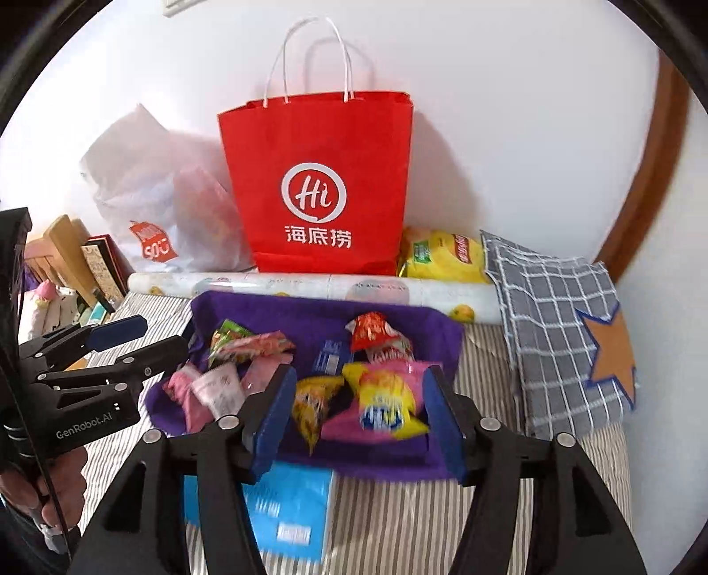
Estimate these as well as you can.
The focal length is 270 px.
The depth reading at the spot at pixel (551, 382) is two hundred sixty-eight millimetres.
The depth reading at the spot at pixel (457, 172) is three hundred seventy-one millimetres.
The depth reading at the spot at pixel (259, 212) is three hundred forty-four millimetres.
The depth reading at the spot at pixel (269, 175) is three hundred millimetres.
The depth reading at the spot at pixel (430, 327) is three hundred thirty-eight millimetres.
